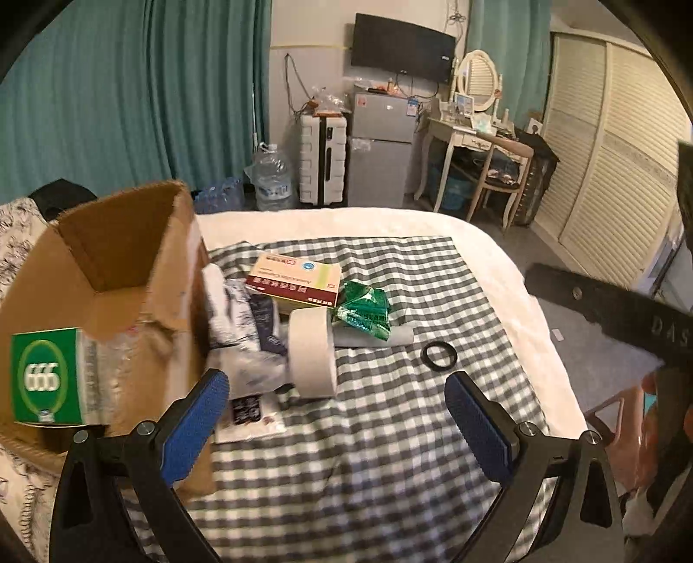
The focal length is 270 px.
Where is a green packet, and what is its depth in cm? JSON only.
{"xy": [362, 305], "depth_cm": 26.3}
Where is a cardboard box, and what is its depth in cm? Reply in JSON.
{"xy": [297, 282], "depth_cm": 28.6}
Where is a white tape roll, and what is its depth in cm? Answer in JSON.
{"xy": [311, 344], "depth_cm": 19.2}
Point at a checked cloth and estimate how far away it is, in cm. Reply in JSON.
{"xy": [371, 474], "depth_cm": 18.5}
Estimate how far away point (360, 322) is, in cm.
26.2
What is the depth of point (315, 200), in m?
1.591
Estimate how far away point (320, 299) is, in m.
0.274
